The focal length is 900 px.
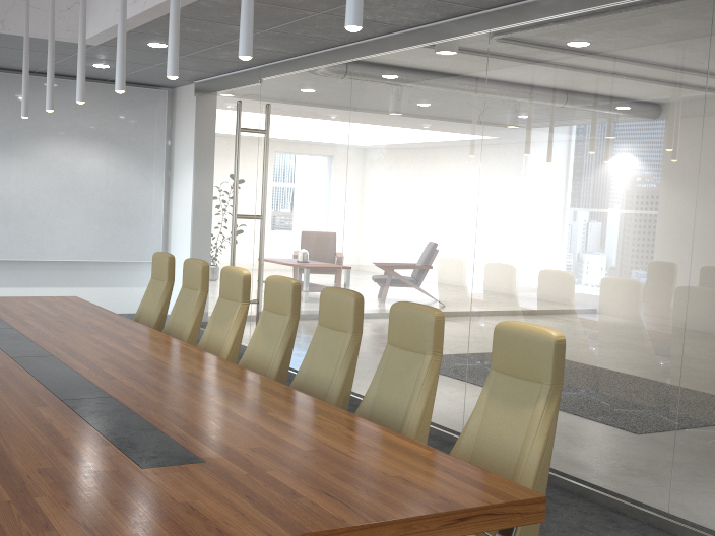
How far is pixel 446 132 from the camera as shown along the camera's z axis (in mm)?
7623

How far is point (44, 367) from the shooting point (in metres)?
5.15

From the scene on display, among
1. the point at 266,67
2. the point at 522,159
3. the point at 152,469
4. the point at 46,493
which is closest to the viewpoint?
the point at 46,493

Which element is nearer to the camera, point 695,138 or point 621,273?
point 695,138

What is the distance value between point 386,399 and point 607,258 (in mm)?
2036

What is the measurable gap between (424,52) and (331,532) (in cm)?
575

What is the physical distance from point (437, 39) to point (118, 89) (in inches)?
114

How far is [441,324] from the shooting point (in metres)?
4.88

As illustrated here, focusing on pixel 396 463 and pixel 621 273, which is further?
pixel 621 273

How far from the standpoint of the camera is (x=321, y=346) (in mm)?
5758

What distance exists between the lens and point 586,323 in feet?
20.7

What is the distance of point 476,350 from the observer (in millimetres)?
7267

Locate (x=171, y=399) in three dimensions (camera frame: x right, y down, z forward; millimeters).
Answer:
(-955, 674, 4551)

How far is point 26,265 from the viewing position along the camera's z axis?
1214 cm

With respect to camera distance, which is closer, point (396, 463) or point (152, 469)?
point (152, 469)

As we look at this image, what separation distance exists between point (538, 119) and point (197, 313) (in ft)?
10.3

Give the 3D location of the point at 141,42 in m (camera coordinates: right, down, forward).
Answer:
(-2.23, -2.33, 9.21)

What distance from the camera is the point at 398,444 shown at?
13.0 feet

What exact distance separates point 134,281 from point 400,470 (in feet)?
33.0

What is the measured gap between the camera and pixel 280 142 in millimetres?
10116

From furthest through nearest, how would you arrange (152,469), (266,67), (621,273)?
1. (266,67)
2. (621,273)
3. (152,469)

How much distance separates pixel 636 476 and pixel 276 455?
3.17 meters

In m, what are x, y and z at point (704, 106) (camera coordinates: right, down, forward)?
(2.07, -0.97, 5.56)
